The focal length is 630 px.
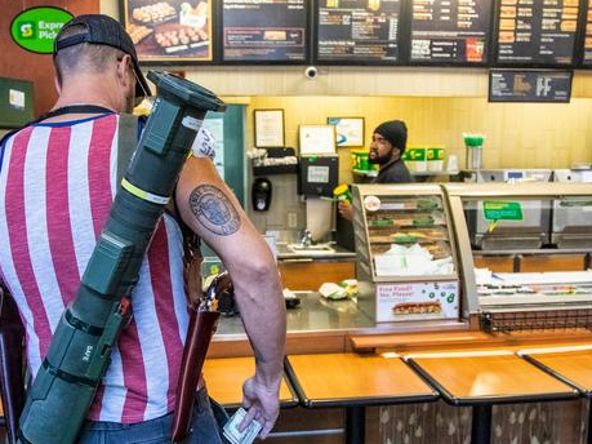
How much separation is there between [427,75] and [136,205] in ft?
13.1

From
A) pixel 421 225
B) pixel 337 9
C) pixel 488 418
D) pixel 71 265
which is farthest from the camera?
pixel 337 9

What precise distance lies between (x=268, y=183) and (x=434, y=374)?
10.8 feet

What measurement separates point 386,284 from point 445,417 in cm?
77

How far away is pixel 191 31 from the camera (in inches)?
172

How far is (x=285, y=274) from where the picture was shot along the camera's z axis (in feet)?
16.6

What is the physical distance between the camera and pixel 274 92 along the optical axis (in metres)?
4.59

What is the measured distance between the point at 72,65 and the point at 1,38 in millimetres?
4020

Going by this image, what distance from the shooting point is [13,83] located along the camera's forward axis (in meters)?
4.51

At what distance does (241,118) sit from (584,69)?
2.64 meters

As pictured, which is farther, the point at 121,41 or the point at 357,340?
the point at 357,340

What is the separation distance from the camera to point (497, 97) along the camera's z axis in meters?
4.75

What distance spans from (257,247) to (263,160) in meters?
4.31

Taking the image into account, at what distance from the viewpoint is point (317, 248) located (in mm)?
5311

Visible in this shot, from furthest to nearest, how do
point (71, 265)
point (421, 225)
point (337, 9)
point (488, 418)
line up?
point (337, 9) > point (421, 225) > point (488, 418) > point (71, 265)

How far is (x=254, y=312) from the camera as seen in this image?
1.34 meters

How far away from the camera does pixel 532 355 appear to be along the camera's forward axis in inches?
111

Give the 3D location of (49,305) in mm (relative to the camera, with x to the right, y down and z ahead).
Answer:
(-518, 175, 1297)

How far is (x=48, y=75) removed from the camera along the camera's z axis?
4.80 metres

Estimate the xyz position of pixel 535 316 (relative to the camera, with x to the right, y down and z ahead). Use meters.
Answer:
(1.11, 0.44, 2.91)

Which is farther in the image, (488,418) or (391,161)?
(391,161)

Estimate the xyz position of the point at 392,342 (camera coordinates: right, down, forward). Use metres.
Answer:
(0.43, 0.54, 2.80)

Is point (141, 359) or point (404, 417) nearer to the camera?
point (141, 359)
